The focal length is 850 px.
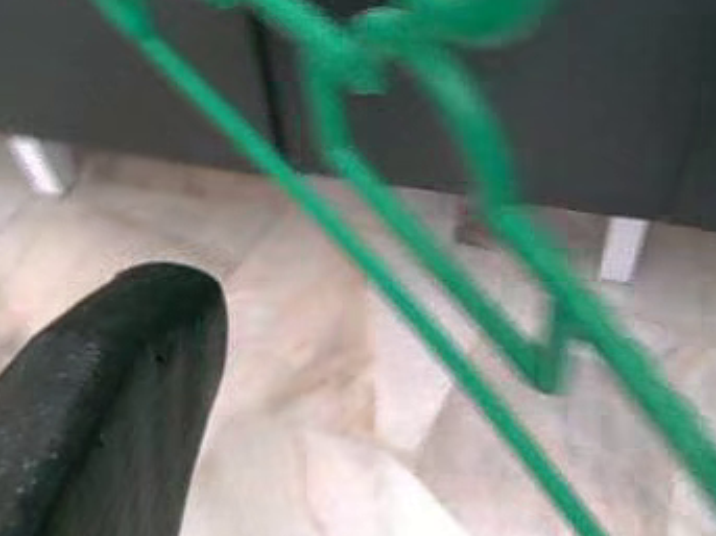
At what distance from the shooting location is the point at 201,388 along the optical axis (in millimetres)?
96

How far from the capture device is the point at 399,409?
2.987 ft

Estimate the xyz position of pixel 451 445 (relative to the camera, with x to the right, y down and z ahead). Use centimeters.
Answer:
(10.0, 18.7, 88.3)

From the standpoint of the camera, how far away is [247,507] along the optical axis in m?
0.869

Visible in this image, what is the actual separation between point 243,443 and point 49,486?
867 mm

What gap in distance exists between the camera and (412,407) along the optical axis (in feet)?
2.987

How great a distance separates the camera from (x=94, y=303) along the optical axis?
0.086 meters

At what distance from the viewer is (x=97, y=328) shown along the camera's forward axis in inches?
3.11

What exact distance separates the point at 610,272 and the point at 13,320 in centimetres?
69.5

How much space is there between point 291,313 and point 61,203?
0.355 metres

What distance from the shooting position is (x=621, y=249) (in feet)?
3.004

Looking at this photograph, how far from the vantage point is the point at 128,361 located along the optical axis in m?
0.074

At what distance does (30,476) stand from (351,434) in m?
0.853

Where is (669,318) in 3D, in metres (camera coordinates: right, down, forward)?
(0.355, 0.058, 0.934)

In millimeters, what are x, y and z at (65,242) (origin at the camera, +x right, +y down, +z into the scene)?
(-356, -30, 1078)

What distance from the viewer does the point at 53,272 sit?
1054 millimetres
